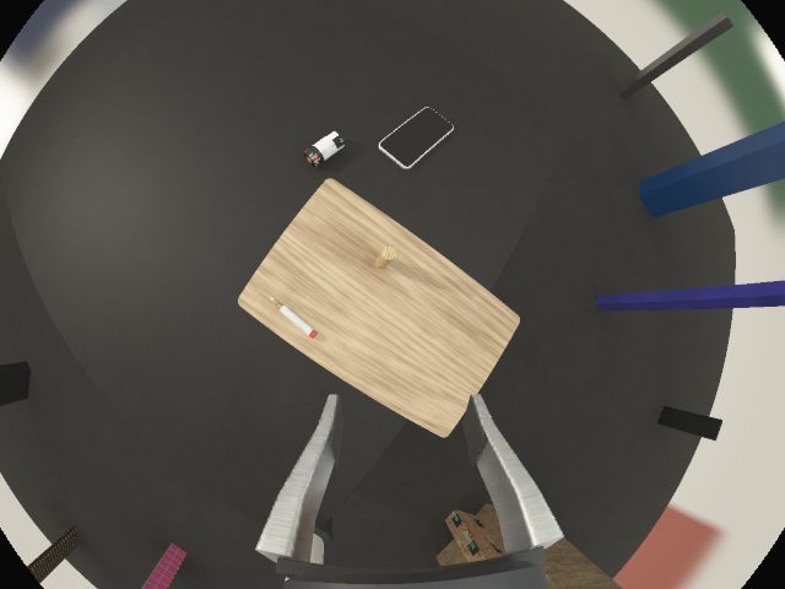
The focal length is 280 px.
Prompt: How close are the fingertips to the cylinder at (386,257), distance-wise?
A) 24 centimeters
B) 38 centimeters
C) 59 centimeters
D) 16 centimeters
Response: A) 24 centimeters

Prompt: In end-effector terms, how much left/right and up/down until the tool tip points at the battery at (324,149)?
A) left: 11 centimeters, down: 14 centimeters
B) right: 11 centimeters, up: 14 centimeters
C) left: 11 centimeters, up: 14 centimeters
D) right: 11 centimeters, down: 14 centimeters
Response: C) left: 11 centimeters, up: 14 centimeters

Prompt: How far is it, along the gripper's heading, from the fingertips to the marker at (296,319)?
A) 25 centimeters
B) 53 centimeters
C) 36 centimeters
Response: A) 25 centimeters

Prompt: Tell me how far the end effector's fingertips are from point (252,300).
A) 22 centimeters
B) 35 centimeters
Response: B) 35 centimeters

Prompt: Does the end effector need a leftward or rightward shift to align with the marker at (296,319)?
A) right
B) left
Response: B) left

